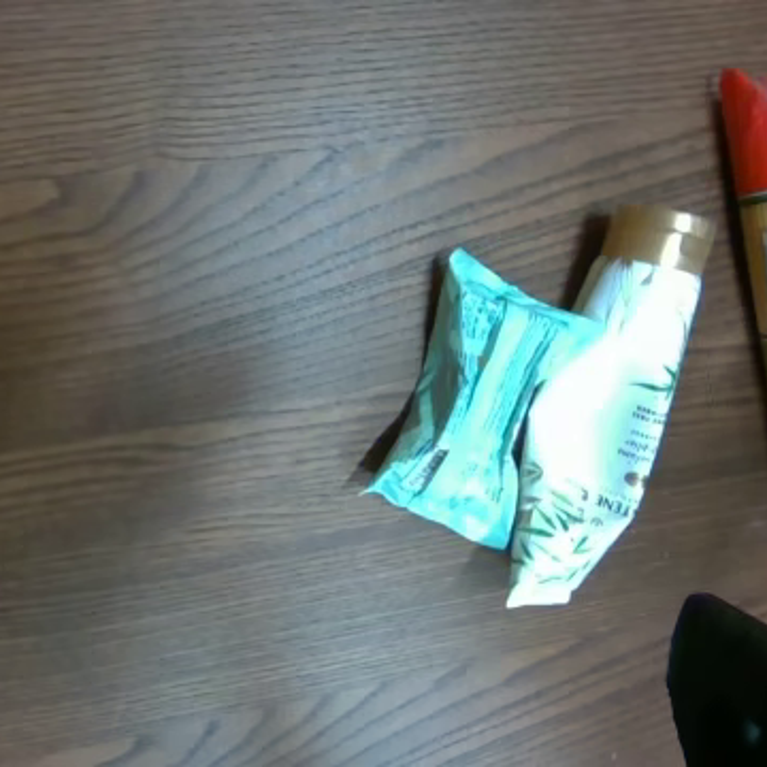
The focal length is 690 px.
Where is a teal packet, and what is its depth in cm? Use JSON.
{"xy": [501, 339], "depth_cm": 32.3}
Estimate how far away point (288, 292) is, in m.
0.343
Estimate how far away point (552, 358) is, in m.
0.332
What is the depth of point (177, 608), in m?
0.359
